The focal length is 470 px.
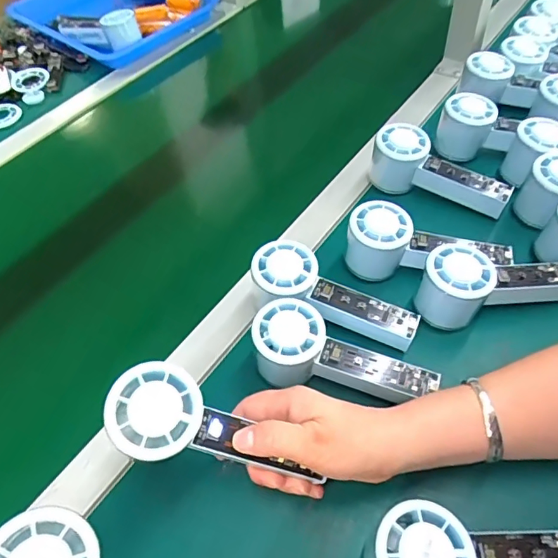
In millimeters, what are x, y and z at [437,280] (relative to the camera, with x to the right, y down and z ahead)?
(132, 1, 393)

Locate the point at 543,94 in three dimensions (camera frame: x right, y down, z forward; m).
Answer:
(0.308, -0.215, 0.541)

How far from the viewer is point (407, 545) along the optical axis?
0.28 m

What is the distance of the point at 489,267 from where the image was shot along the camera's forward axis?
0.40 m

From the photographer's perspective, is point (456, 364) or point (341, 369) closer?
point (341, 369)

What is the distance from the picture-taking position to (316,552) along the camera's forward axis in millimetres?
342

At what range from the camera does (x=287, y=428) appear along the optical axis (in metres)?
0.31

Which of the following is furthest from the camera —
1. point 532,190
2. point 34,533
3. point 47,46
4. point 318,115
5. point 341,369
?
point 318,115

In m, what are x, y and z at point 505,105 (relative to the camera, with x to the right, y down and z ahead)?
(0.294, -0.225, 0.604)

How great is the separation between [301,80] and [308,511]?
3.730 ft

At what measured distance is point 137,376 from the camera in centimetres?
30.0

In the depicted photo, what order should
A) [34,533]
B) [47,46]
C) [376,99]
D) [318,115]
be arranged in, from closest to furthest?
[34,533] → [47,46] → [376,99] → [318,115]

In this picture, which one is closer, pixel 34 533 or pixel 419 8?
pixel 34 533

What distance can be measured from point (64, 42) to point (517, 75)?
68.7 centimetres

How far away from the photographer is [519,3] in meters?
0.92

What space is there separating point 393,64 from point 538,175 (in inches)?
27.14

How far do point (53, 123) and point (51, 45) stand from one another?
18.6 cm

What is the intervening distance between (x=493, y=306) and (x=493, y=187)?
136mm

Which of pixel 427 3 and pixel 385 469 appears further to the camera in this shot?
pixel 427 3

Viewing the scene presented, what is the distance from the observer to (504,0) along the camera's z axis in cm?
86.0

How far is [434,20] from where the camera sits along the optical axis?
0.89 metres

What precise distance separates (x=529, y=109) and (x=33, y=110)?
70.0 cm

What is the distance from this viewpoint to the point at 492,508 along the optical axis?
35.0 centimetres
